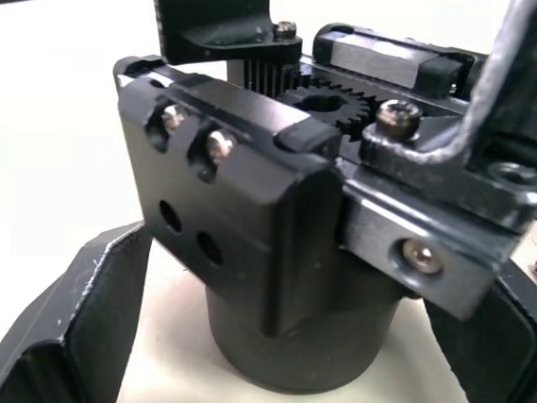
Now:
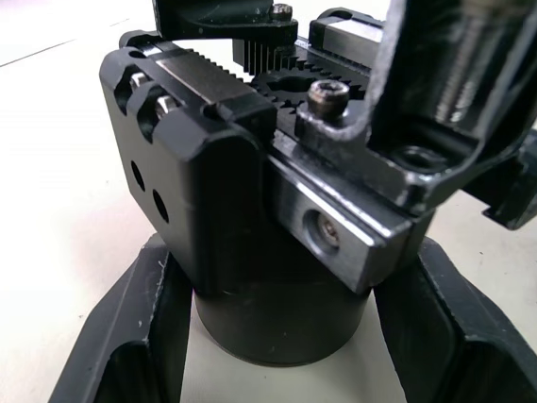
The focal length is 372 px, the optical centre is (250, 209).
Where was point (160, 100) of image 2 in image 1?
[215, 135]
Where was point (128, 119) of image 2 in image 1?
[169, 157]
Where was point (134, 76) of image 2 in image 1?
[168, 110]
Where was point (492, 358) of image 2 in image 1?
out of view
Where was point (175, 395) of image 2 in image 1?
on the gripper
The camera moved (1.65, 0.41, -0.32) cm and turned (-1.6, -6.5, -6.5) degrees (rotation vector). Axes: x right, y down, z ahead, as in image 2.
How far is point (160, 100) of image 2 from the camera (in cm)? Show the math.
Match in image 1: (215, 135)
Lens distortion: small
Corrected for the turn = (215, 135) rotated by (1.6, 6.5, 6.5) degrees = (266, 123)
Shift in x = 266 - 160 = 106 px
Pixels from centre = 266 - 250 = 16 px
Depth = (focal length * move right - pixels from centre * move ahead) / shift = (372 * 1.65 - 16 * (-0.32)) / 106 = (613.8 - (-5.12)) / 106 = 618.92 / 106 = 5.8 cm
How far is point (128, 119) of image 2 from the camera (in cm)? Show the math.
Match in image 1: (169, 157)
Lens distortion: small
Corrected for the turn = (169, 157) rotated by (1.6, 6.5, 6.5) degrees = (219, 141)
Shift in x = 219 - 128 = 91 px
Pixels from centre = 219 - 250 = -31 px
Depth = (focal length * move right - pixels from centre * move ahead) / shift = (372 * 1.65 - (-31) * (-0.32)) / 91 = (613.8 - 9.92) / 91 = 603.88 / 91 = 6.6 cm
